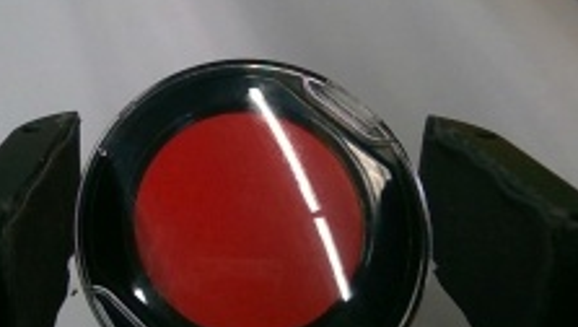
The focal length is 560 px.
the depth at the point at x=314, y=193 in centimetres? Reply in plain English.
The point at x=314, y=193 sits about 8.6 centimeters away.
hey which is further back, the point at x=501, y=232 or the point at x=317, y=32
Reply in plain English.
The point at x=317, y=32 sits farther back.
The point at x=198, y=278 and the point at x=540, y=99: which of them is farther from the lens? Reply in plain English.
The point at x=540, y=99 is farther.
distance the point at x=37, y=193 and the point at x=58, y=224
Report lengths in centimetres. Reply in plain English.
I'd say 1.2 centimeters.
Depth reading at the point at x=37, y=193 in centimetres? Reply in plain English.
Approximately 7.2 centimeters.
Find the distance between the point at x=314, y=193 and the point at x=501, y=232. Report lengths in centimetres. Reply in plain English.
Estimated: 2.5 centimeters.
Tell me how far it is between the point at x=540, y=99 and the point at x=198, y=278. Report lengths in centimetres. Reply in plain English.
16.6 centimeters
